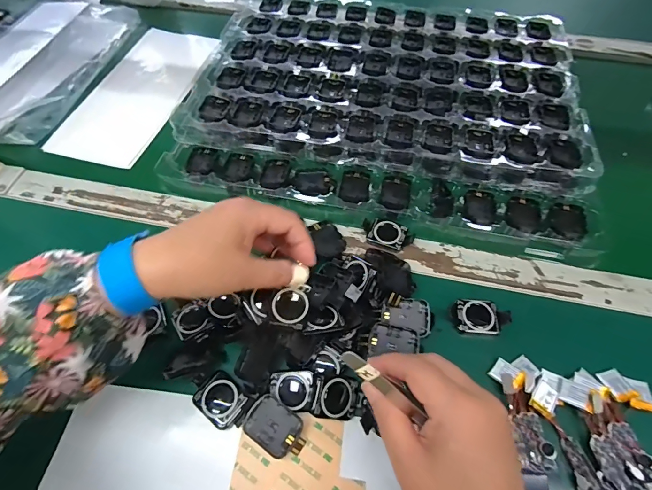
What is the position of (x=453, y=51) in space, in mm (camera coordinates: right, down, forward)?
(184, -280, 514)

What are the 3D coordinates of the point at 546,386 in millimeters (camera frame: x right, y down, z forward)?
(183, 117, 303)

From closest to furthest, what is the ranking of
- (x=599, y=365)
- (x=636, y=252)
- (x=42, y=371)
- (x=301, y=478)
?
(x=42, y=371)
(x=301, y=478)
(x=599, y=365)
(x=636, y=252)

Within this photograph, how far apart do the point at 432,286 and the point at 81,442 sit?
13.11 inches

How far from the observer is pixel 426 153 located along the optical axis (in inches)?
16.51

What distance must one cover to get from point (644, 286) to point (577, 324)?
0.080 meters

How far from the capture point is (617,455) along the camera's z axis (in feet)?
0.910

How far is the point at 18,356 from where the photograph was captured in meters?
0.209

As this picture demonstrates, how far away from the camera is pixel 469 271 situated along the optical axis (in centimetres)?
37.0

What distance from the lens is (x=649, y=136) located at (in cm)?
53.1

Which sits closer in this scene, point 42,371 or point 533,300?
point 42,371

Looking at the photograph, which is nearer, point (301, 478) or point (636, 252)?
point (301, 478)

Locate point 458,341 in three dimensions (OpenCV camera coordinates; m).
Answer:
(0.121, 0.087, 0.334)

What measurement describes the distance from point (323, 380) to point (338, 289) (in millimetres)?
76

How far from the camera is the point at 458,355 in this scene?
12.95 inches

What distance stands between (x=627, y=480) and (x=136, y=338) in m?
0.369

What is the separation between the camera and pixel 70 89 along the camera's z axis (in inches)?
20.92

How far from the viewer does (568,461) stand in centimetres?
28.5

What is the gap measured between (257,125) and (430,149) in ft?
0.687

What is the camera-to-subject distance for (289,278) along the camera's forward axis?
0.269m

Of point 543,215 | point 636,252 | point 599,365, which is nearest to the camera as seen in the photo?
point 599,365

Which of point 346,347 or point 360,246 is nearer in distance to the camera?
point 346,347

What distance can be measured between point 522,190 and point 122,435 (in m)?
0.468
